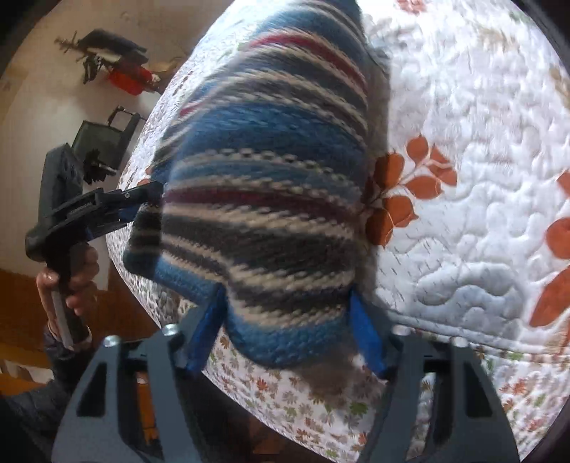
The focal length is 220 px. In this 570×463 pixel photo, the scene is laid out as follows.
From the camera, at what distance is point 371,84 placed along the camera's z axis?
0.490ft

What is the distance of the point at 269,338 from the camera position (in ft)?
0.303

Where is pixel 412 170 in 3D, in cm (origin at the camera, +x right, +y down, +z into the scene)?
(8.3, -4.2, 12.4)

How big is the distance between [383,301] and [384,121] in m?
0.131

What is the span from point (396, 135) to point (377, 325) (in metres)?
0.129

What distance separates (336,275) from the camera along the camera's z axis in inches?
4.08

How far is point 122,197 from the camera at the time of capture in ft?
0.547

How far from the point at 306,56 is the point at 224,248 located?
0.373 feet

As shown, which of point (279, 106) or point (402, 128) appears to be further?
point (402, 128)

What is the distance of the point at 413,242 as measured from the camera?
11.8 centimetres

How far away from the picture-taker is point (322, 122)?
9.7cm

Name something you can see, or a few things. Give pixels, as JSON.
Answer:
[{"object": "black bag", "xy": [100, 142]}]

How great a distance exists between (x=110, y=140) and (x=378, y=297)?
7.441ft

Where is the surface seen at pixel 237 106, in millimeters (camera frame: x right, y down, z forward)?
(-25, -65, 96)

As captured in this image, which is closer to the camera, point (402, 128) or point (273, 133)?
point (273, 133)

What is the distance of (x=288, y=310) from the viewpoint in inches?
3.71

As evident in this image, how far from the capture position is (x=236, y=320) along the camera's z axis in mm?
99

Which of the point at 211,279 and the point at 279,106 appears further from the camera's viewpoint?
the point at 211,279
